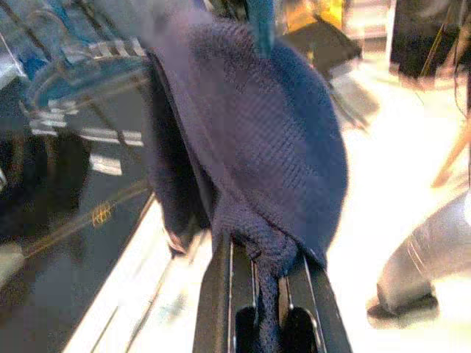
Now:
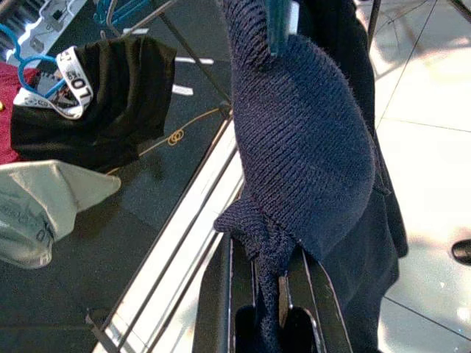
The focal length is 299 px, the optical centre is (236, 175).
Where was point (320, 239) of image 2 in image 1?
on the gripper
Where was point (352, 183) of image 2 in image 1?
on the gripper
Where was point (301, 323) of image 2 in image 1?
on the gripper
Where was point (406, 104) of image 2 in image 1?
hidden
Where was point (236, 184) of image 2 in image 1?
[165, 265]
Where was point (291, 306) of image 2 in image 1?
on the gripper
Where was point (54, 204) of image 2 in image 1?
out of view
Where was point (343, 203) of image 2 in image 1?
on the gripper
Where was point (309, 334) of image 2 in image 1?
on the gripper
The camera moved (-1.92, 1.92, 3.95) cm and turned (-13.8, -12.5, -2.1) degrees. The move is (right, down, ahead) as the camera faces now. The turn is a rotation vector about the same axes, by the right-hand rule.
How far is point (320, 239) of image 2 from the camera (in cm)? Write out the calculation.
Match in image 1: it moves with the camera, so can't triangulate
Estimated depth ≈ 8.3 cm
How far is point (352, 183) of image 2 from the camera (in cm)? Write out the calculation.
Match in image 1: it moves with the camera, so can't triangulate
Estimated depth ≈ 8.9 cm
